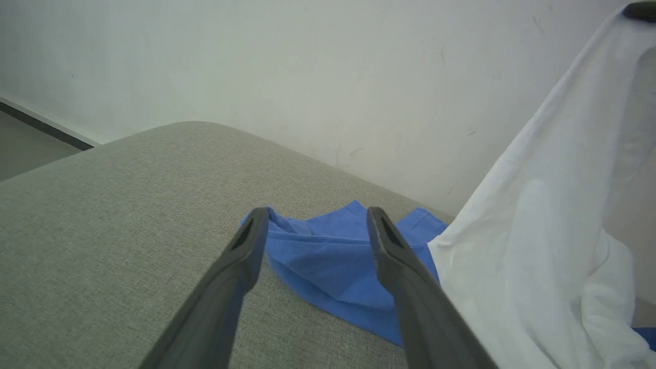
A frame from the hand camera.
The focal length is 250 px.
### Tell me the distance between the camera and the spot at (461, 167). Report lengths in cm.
52.4 cm

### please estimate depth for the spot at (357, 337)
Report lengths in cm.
19.2 cm

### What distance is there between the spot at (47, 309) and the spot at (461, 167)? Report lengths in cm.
60.4 cm

